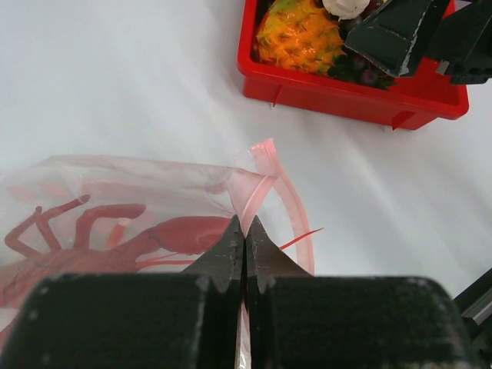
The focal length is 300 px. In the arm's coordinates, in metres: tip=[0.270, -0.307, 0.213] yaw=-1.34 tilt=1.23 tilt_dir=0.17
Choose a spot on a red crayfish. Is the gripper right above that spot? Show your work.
Red crayfish: at (133, 241)
Spot straight below the gripper: (215, 258)
Offset right in the image ≈ -0.087 m
Offset up in the image ≈ 0.016 m
Image right, in the arm's axes = (cos(yaw), sin(yaw)) = (cos(-1.34), sin(-1.34)) = (0.229, -0.973)
Image up, in the arm's axes = (-sin(yaw), cos(yaw)) = (0.973, 0.229)
Move = offset right × image right + offset up × image up = -0.087 × (0.229, -0.973) + 0.016 × (0.973, 0.229) = (-0.004, 0.088) m
Goal = tip + move = (0.270, -0.307) + (-0.004, 0.088) = (0.266, -0.219) m
Distance to move = √((-0.004)² + 0.088²) = 0.088 m
Lined up (within 0.02 m)? 0.088 ≥ 0.02, so no
